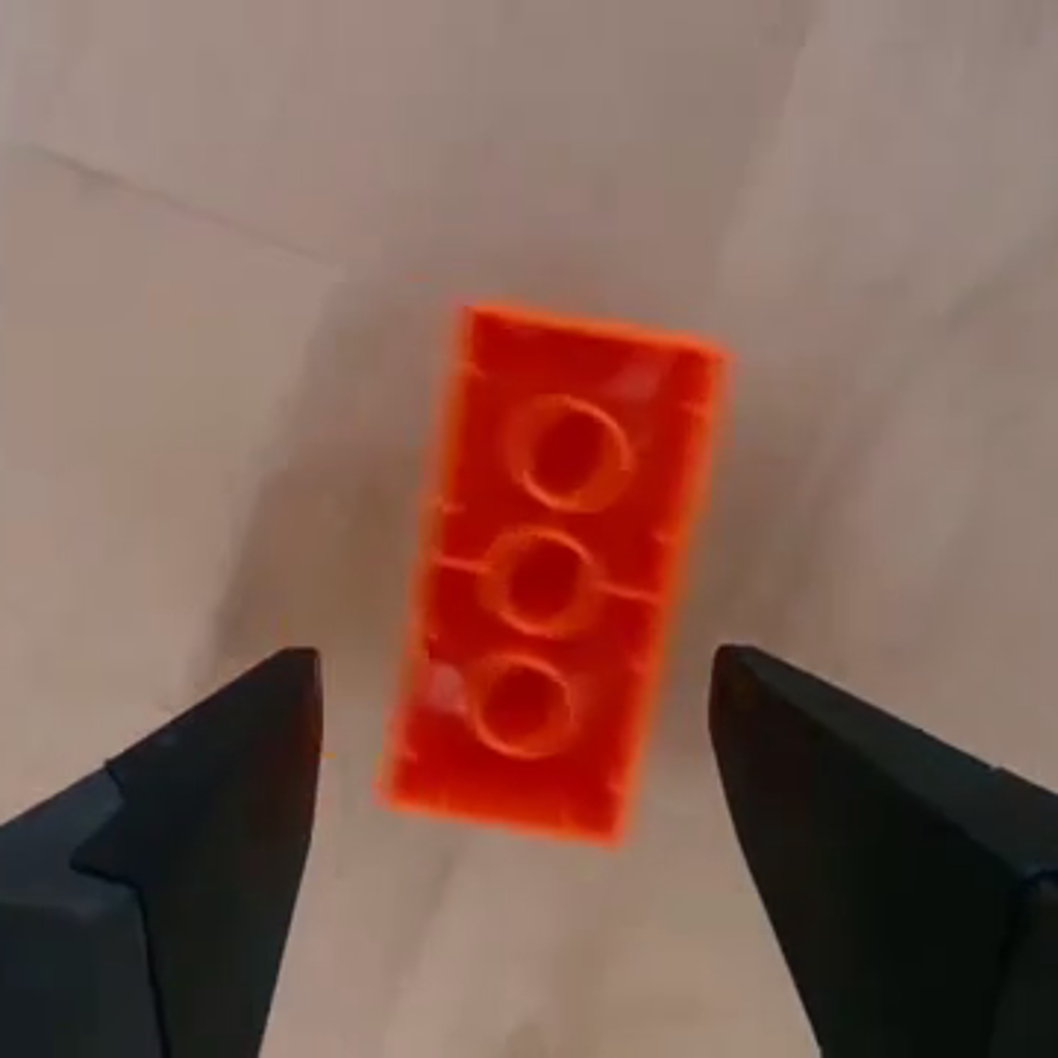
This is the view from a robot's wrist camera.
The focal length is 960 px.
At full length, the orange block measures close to 6.0 centimeters.
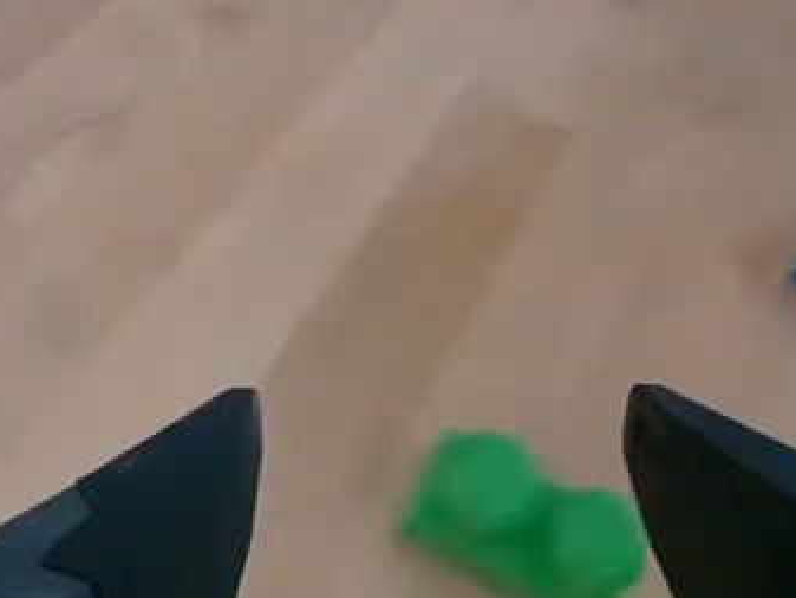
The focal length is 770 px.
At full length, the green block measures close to 6.1 centimeters.
